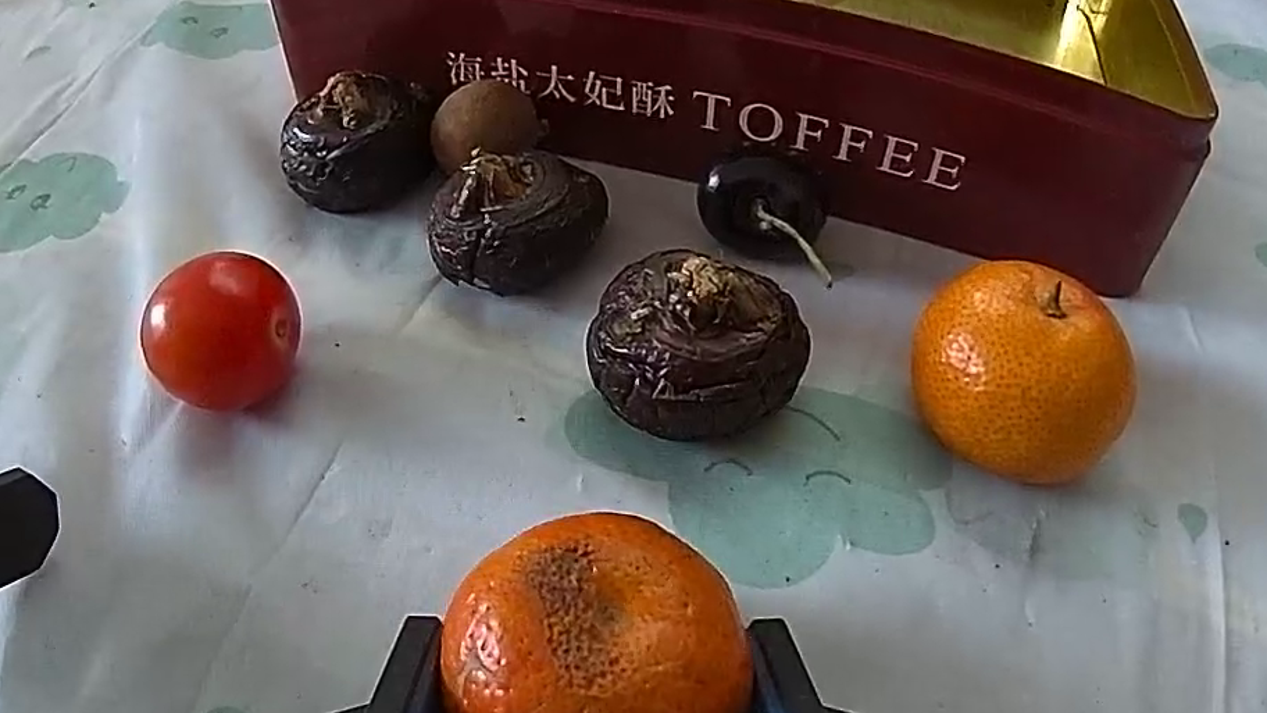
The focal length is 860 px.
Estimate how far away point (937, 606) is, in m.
0.133
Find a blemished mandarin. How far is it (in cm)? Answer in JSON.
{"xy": [593, 662], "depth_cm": 9.6}
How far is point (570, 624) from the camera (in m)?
0.099
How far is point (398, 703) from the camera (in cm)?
9.6
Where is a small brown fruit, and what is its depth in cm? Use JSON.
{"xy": [485, 120], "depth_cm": 18.1}
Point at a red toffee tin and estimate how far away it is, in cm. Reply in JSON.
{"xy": [875, 134], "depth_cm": 16.9}
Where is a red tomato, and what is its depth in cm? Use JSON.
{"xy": [218, 328], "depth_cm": 14.3}
